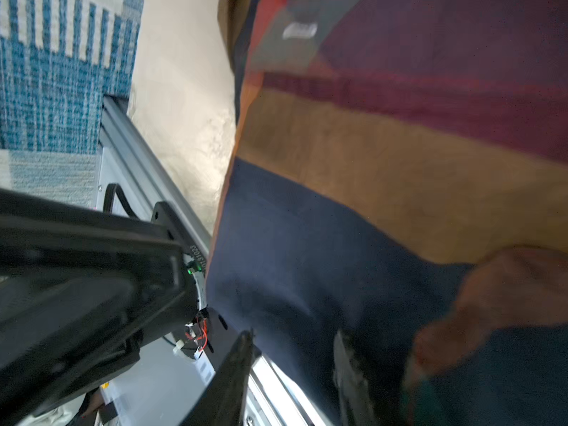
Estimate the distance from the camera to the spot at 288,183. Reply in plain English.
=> I'd estimate 10.6 centimetres.
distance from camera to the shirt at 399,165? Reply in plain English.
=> The camera is 7.5 centimetres from the shirt at 399,165.
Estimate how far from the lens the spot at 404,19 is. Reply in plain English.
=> The depth is 7.0 centimetres.
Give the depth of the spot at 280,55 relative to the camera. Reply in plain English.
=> I'd say 10.4 centimetres.
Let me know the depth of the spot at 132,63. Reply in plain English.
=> The spot at 132,63 sits about 37.8 centimetres away.
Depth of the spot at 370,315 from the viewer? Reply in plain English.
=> 8.7 centimetres, roughly.
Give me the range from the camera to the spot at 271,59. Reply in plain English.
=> I'd say 10.8 centimetres.
